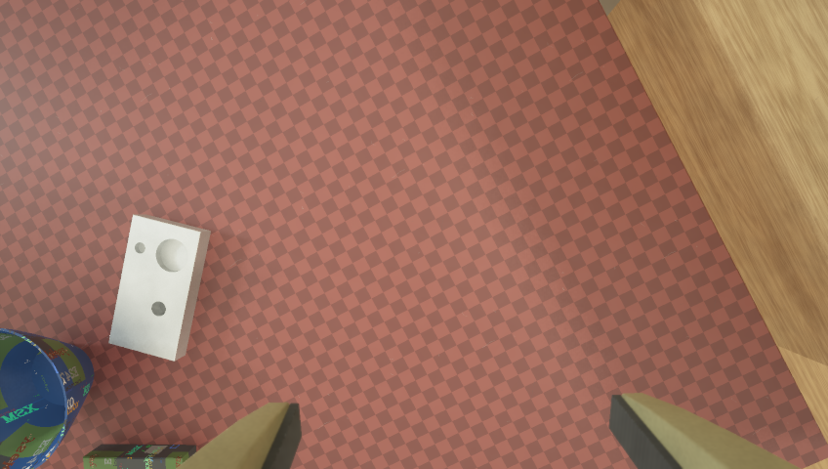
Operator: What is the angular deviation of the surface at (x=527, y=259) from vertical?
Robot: ~90 degrees
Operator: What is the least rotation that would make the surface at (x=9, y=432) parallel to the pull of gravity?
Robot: ~29 degrees
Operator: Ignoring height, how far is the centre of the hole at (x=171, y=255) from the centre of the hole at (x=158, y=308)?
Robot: ~4.6 centimeters
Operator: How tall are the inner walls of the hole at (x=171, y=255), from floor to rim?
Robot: ~0.6 centimeters
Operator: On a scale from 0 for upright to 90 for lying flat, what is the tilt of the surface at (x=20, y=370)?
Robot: ~31 degrees
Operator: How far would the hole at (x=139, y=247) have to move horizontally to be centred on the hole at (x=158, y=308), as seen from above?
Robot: ~5.2 centimeters
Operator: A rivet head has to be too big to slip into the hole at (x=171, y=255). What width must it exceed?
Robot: ~2.7 centimeters
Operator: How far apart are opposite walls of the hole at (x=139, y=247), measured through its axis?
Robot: ~0.9 centimeters
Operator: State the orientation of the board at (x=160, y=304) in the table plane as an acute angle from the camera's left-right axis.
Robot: ~76 degrees
